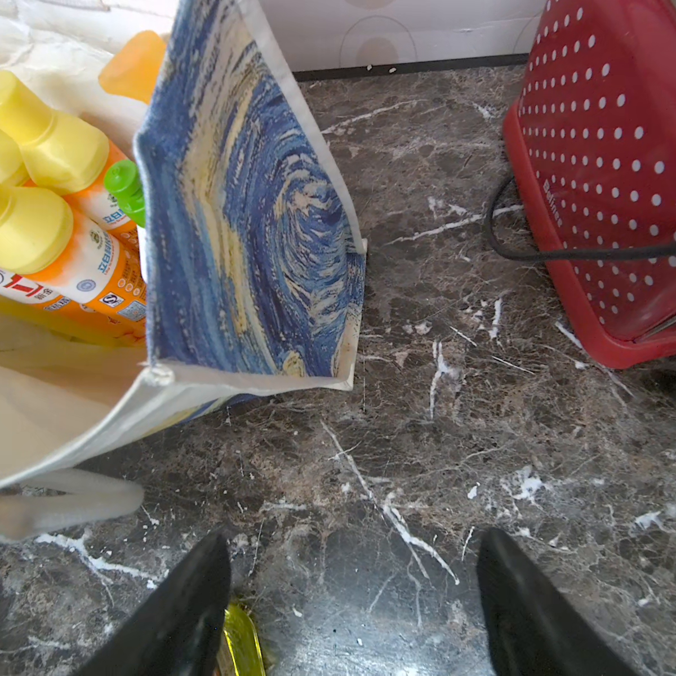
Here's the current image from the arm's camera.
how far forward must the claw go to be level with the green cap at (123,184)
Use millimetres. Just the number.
178

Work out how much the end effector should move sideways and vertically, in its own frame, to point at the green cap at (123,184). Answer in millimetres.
left by 140; up by 62

